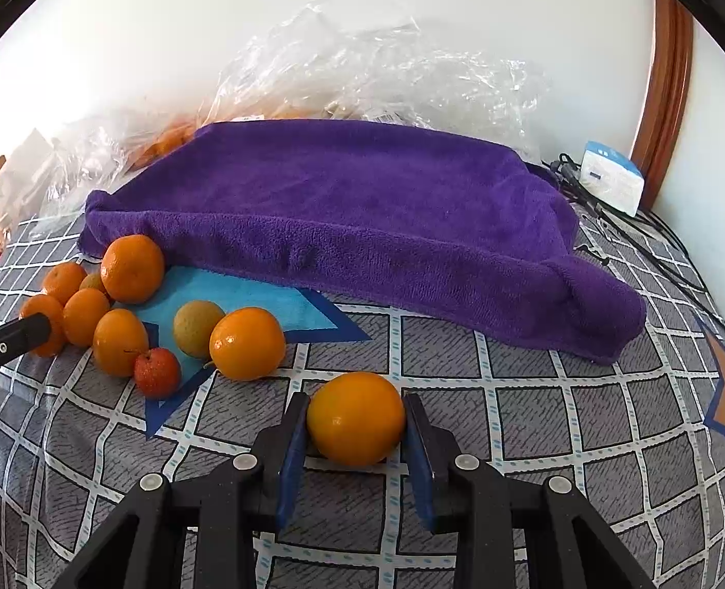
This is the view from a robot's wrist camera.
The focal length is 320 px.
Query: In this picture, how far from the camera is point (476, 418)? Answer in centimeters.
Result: 11.9 centimeters
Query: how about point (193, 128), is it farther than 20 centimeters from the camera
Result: yes
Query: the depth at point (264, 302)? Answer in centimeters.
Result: 16.3 centimeters
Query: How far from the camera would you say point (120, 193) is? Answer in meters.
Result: 0.199 meters
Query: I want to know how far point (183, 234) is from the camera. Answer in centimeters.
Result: 16.1 centimeters
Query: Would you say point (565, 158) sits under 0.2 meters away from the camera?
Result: no
